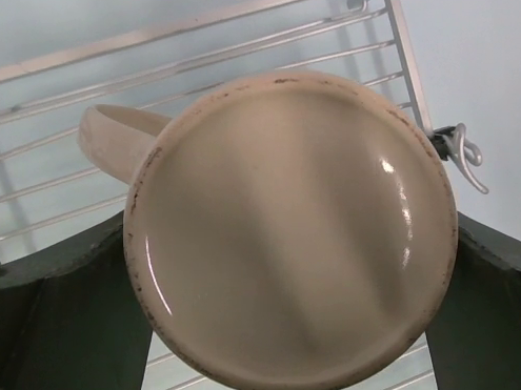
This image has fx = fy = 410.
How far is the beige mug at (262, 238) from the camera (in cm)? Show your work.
Real size ≈ 7.5 cm
Edges: (127, 264), (454, 203)
Apparent size = √((454 - 127)² + (264 - 203)²) = 333 px
Distance = focal length · real size / apparent size = 410 · 7.5 / 333 = 9.2 cm
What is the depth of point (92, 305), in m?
0.08
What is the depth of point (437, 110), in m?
0.36
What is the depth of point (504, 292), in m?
0.08
